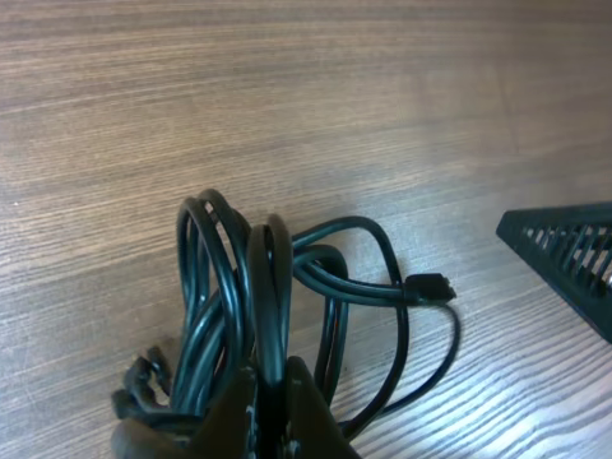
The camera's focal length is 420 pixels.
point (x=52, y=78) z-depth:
25.1 centimetres.
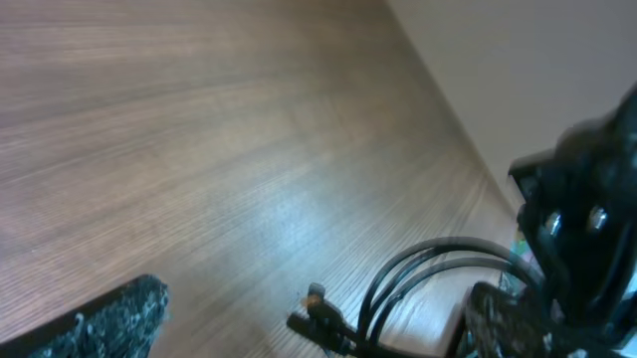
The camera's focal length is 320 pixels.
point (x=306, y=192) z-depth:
43.8 centimetres.
